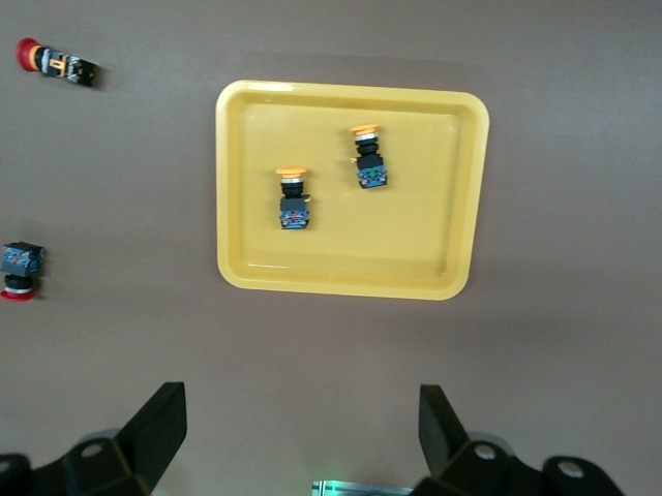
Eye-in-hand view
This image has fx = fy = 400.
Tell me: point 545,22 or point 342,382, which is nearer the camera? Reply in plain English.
In the comparison between point 545,22 and point 342,382, the closer to the camera is point 545,22.
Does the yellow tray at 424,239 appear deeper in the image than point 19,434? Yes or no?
no
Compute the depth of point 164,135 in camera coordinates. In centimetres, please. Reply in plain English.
Looking through the camera, point 164,135 is about 52.4 cm away.
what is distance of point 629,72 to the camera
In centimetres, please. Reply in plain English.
The camera sees point 629,72 at a depth of 49.2 cm.
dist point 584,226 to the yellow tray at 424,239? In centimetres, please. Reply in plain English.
The Euclidean distance from point 584,226 to the yellow tray at 424,239 measures 21.7 cm.
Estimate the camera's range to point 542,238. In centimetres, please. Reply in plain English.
Judging by eye, point 542,238 is 54.4 cm from the camera.
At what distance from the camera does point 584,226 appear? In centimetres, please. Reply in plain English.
Relative to the camera, point 584,226 sits at a depth of 53.8 cm.
